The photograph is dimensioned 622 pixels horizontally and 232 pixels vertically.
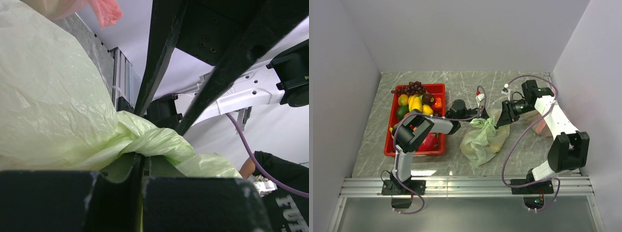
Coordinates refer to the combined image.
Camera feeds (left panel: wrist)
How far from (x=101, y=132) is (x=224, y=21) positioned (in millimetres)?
101

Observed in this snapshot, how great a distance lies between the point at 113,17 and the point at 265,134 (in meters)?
1.415

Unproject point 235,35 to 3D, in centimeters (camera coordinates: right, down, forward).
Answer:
(5.4, -5.4, 12.3)

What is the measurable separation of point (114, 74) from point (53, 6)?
26.6 centimetres

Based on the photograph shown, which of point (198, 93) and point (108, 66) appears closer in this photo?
point (198, 93)

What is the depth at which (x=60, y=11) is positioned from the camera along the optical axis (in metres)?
0.292

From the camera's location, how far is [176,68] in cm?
69.7

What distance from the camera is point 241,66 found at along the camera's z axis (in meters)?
0.105

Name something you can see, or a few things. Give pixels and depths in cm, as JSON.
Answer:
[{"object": "knot", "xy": [154, 140], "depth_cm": 10.2}]

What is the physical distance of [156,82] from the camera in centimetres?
13.3

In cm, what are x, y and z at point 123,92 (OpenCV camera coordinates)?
(-8.5, -7.0, 53.8)

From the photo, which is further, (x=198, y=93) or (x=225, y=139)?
(x=225, y=139)

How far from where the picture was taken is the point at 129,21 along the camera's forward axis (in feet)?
1.754

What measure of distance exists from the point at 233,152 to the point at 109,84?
138.9 cm

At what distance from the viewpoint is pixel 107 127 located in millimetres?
110

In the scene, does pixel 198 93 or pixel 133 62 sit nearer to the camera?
pixel 198 93

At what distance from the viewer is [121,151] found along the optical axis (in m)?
0.102

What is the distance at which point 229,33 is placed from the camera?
4.86 inches
